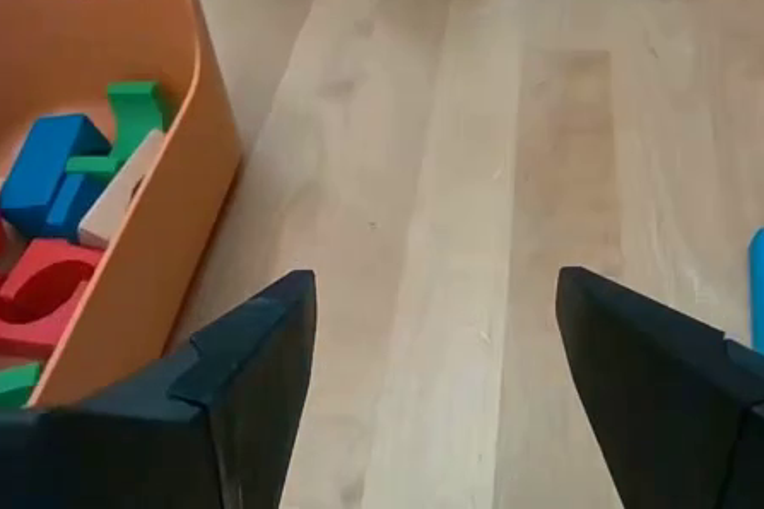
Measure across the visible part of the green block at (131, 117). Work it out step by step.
Physical span ≈ 5.5 cm
Edge pixels: (99, 177), (150, 82)
Apparent span = √((150 - 99)² + (177 - 82)²) = 108 px
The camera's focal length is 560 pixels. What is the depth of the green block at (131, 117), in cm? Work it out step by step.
Distance = focal length × physical span / apparent span = 560 × 5.5 / 108 = 28.5 cm
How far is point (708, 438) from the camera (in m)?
0.064
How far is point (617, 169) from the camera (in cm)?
26.4
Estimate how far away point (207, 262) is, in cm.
26.8
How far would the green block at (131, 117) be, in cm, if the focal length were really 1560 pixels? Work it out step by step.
Distance = focal length × physical span / apparent span = 1560 × 5.5 / 108 = 79.4 cm
